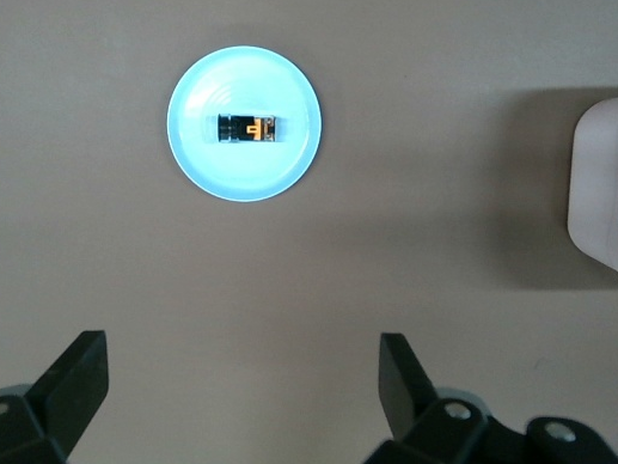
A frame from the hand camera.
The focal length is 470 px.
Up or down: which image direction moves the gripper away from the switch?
Down.
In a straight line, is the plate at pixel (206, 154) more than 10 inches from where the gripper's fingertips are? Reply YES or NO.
YES.
